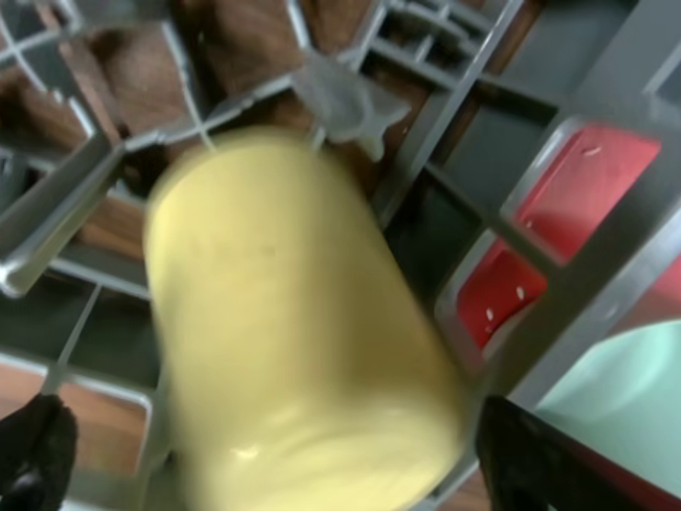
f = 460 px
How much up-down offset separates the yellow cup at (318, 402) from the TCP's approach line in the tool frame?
up by 0.016 m
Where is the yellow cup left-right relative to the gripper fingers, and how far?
right by 0.008 m
